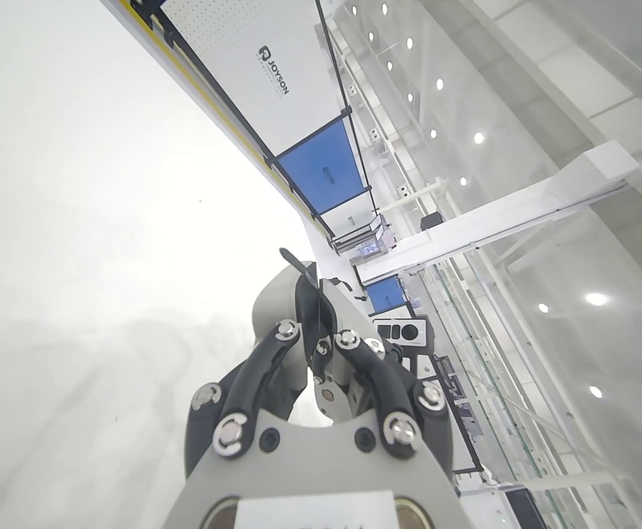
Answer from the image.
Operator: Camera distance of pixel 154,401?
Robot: 155 millimeters.
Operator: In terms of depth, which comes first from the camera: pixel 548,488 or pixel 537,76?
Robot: Pixel 537,76.
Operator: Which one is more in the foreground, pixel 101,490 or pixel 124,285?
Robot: Pixel 101,490.
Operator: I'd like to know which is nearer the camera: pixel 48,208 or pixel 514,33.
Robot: Pixel 48,208.
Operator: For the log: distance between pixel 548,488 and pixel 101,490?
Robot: 5656 millimeters.
